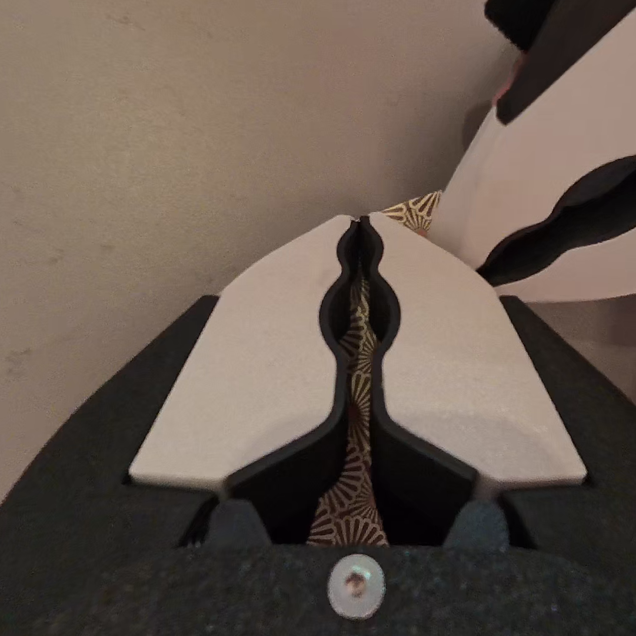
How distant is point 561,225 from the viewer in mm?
116

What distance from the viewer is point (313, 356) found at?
0.274ft

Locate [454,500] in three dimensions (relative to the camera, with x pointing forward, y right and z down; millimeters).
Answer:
(68, 19, 25)

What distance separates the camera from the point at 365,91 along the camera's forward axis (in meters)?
0.145

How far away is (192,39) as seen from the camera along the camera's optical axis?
0.457 feet

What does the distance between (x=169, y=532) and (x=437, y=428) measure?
0.037 meters

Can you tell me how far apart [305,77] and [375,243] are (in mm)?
69

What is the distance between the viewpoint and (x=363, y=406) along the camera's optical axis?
0.144 meters

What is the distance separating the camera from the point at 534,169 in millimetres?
100

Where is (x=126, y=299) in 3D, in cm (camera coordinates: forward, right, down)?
(13.8, -5.2, -0.7)

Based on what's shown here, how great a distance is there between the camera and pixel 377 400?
0.248 feet

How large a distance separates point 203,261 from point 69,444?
0.244 ft

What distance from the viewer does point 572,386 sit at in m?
0.074

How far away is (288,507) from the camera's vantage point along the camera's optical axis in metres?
0.076

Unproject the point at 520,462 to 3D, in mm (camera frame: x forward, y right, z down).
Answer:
(66, 28, 19)

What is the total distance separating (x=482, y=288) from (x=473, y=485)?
0.141 feet
